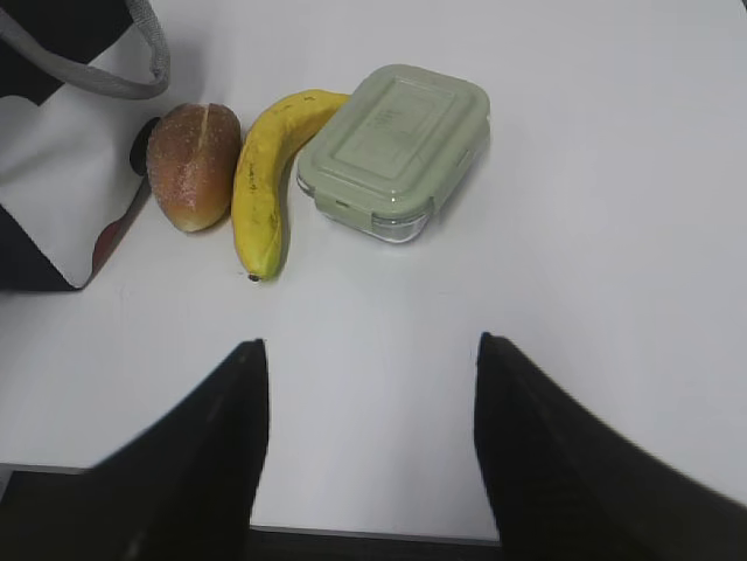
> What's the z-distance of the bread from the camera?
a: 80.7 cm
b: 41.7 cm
b
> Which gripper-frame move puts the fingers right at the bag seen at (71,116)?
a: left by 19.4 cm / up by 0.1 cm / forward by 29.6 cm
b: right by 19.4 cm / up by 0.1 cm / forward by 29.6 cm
a
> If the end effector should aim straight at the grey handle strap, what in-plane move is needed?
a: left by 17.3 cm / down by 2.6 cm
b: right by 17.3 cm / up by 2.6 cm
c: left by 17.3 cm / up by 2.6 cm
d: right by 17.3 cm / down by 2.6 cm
c
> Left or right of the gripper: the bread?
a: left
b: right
a
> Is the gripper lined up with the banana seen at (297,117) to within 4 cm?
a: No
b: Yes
a
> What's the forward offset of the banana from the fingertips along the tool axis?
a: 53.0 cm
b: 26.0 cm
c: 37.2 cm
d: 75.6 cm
c
